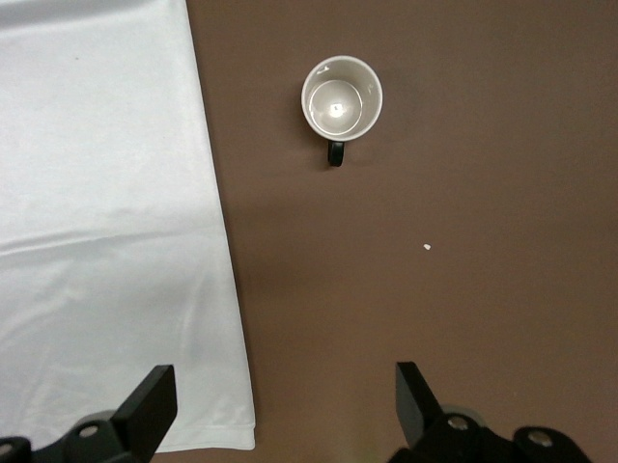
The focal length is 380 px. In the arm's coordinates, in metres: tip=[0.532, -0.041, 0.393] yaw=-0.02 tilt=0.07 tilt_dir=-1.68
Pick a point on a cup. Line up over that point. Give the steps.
Cup: pixel (342, 89)
Spot straight below the gripper: (302, 223)
Gap right in the image: about 0.058 m
Gap up in the image: about 0.189 m
Image right, in the arm's axes = (cos(yaw), sin(yaw)) = (cos(-0.02), sin(-0.02)) = (1.000, -0.020)
Image up, in the arm's axes = (-sin(yaw), cos(yaw)) = (0.020, 1.000)
Move = gap right * image right + gap up * image up = 0.058 * (1.000, -0.020) + 0.189 * (0.020, 1.000) = (0.062, 0.188) m
Goal = tip + move = (0.532, -0.041) + (0.062, 0.188) = (0.594, 0.147) m
Distance to move = sqrt(0.062^2 + 0.188^2) = 0.198 m
Lined up before the move (within 0.02 m)? 0.198 >= 0.02, so no
